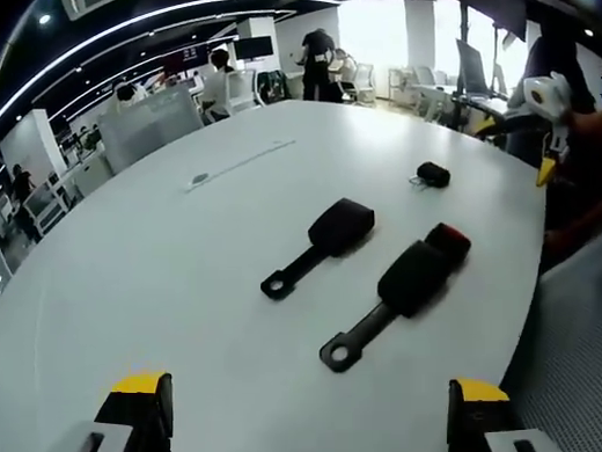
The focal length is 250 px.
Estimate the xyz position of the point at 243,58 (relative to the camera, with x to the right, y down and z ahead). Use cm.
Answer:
(-73.8, -219.0, 258.3)

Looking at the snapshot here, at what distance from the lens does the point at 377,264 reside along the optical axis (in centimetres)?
26.6

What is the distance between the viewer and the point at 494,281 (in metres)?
0.221

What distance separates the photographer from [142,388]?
0.224 feet

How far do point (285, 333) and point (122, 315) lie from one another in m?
0.234

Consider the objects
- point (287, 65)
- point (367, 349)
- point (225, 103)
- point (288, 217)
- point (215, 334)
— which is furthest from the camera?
point (287, 65)

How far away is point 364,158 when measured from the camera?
477 millimetres

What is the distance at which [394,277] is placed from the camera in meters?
0.216

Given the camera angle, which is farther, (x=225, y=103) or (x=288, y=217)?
(x=225, y=103)

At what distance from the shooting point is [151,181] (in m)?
0.584

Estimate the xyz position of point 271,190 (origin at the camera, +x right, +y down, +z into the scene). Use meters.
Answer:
(-0.050, -0.061, 0.417)

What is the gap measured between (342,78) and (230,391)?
12.491 ft

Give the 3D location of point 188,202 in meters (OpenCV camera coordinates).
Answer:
(-0.217, -0.051, 0.440)

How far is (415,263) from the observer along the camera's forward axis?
22.1 centimetres

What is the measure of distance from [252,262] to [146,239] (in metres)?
0.231

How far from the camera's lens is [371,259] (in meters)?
0.274

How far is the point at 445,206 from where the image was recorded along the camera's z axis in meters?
0.334

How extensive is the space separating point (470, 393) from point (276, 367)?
0.168 meters

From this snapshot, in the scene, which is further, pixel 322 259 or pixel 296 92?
pixel 296 92

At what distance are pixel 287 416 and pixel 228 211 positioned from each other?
12.34 inches

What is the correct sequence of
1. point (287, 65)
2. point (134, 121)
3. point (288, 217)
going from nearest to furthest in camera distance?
1. point (288, 217)
2. point (134, 121)
3. point (287, 65)

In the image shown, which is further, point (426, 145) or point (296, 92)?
point (296, 92)
